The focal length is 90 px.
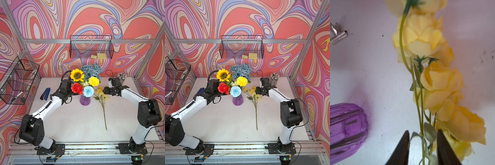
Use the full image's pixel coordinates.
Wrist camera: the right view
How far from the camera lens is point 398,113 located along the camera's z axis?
198 millimetres

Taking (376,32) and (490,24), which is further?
(376,32)

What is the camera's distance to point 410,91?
19.1 centimetres

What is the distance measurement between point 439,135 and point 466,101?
9.7cm

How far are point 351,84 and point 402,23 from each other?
9.41 inches

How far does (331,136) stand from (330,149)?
22 millimetres

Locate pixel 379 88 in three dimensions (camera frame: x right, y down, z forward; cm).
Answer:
(-7.3, 1.3, 22.4)

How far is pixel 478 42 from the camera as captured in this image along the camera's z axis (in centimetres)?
15.0

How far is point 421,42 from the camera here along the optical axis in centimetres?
7.9

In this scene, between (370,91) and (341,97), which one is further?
(341,97)

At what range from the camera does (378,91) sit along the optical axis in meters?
0.224

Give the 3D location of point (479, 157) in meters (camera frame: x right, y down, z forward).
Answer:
(0.106, 0.111, 0.133)

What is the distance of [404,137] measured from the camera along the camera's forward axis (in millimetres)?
83

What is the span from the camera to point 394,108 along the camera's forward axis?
202 millimetres

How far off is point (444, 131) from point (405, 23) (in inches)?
4.31

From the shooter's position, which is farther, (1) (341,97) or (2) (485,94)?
(1) (341,97)

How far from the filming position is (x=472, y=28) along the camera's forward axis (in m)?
0.156
